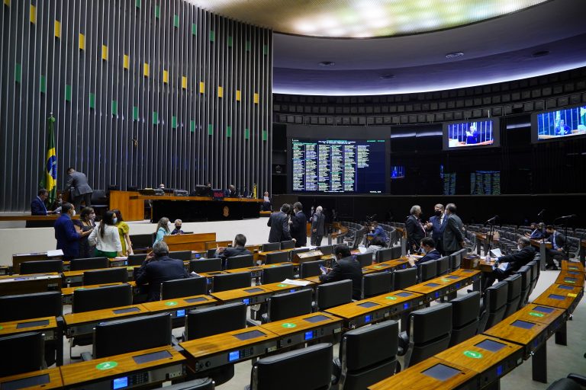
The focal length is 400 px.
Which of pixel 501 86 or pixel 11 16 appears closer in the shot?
pixel 11 16

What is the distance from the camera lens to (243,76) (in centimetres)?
1364

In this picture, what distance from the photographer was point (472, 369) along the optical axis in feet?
6.64

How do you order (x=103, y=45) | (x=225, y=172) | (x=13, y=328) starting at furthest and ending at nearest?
(x=225, y=172) → (x=103, y=45) → (x=13, y=328)

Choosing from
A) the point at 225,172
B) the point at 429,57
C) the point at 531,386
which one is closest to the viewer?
the point at 531,386

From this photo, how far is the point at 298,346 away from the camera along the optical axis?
122 inches

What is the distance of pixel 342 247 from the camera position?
4.23 metres

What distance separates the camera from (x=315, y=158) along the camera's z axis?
16.3 meters

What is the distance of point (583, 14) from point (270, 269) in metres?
13.4

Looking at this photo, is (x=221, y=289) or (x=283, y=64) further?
(x=283, y=64)

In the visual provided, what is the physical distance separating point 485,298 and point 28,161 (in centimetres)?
962

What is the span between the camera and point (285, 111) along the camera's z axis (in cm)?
1733

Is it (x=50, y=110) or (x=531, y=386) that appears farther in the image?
(x=50, y=110)

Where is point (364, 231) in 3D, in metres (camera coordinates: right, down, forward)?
(2.23, 1.16, 12.40)

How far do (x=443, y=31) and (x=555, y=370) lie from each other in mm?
12692

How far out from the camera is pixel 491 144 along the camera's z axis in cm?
1485

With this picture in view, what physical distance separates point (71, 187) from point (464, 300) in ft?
24.9

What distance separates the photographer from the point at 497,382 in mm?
2570

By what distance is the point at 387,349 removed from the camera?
235cm

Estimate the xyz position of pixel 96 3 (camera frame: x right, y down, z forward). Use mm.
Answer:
(-5085, -4966, 10266)

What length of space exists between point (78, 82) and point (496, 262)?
1005 centimetres

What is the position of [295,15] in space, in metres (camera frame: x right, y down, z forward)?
(0.09, -5.81, 12.84)

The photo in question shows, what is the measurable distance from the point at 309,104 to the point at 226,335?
1600cm
